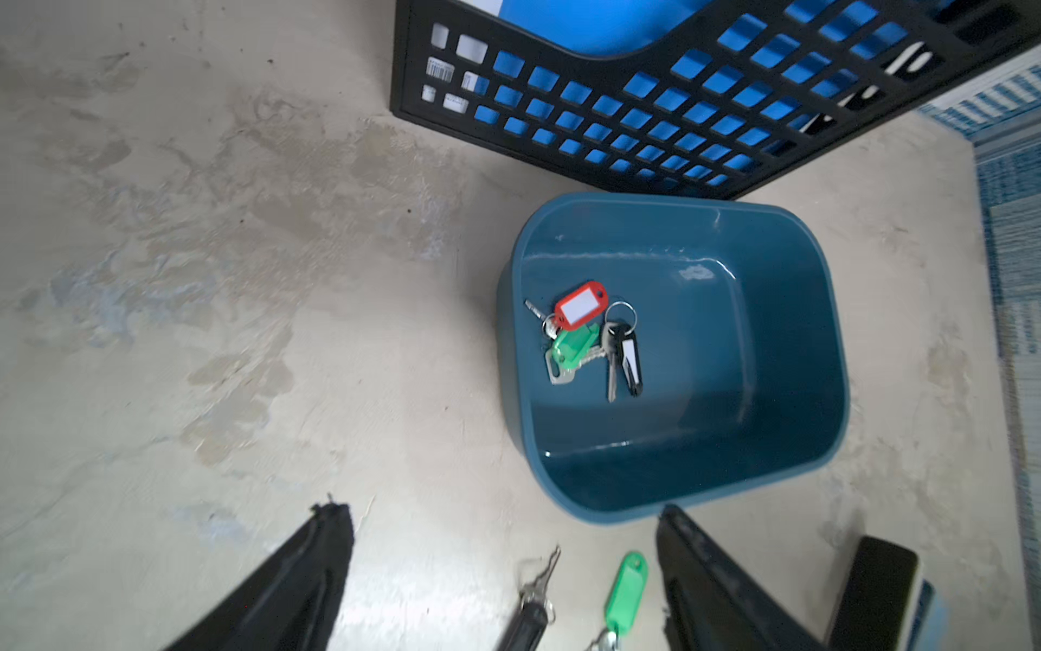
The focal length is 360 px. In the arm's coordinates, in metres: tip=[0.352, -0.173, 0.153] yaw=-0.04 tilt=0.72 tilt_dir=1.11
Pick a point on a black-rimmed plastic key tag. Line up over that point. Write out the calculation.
Black-rimmed plastic key tag: pixel (627, 351)
Where the gripper would land: (428, 445)
Error right in the image ~ 0.138 m
Error up in the image ~ 0.057 m
Image right, in the arm's axes = (cos(yaw), sin(yaw)) = (cos(-0.04), sin(-0.04)) = (0.999, -0.040)
Image up, in the arm's axes = (-sin(yaw), cos(yaw)) = (0.040, 0.999)
Move = error right * image right + error up * image up = 0.138 * (0.999, -0.040) + 0.057 * (0.040, 0.999) = (0.140, 0.051) m
New position = tip + move = (0.352, -0.173) + (0.140, 0.051) = (0.492, -0.122) m
Length of the move = sqrt(0.140**2 + 0.051**2) = 0.149 m
Lined up to begin with (within 0.02 m)? 0.149 >= 0.02, so no
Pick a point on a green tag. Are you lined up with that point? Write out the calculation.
Green tag: pixel (623, 602)
Where the gripper would land: (428, 445)
Error right in the image ~ 0.133 m
Error up in the image ~ -0.101 m
Image right, in the arm's axes = (cos(yaw), sin(yaw)) = (cos(-0.04), sin(-0.04)) = (0.999, -0.040)
Image up, in the arm's axes = (-sin(yaw), cos(yaw)) = (0.040, 0.999)
Move = error right * image right + error up * image up = 0.133 * (0.999, -0.040) + (-0.101) * (0.040, 0.999) = (0.129, -0.106) m
New position = tip + move = (0.352, -0.173) + (0.129, -0.106) = (0.481, -0.279) m
Length of the move = sqrt(0.129**2 + (-0.106)**2) = 0.167 m
Lined up (within 0.02 m)? 0.167 >= 0.02, so no
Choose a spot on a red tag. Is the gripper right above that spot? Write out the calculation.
Red tag: pixel (583, 304)
Where the gripper would land: (428, 445)
Error right in the image ~ 0.103 m
Error up in the image ~ 0.086 m
Image right, in the arm's axes = (cos(yaw), sin(yaw)) = (cos(-0.04), sin(-0.04)) = (0.999, -0.040)
Image up, in the arm's axes = (-sin(yaw), cos(yaw)) = (0.040, 0.999)
Move = error right * image right + error up * image up = 0.103 * (0.999, -0.040) + 0.086 * (0.040, 0.999) = (0.106, 0.082) m
New position = tip + move = (0.352, -0.173) + (0.106, 0.082) = (0.458, -0.091) m
Length of the move = sqrt(0.106**2 + 0.082**2) = 0.134 m
Lined up (within 0.02 m)? 0.134 >= 0.02, so no
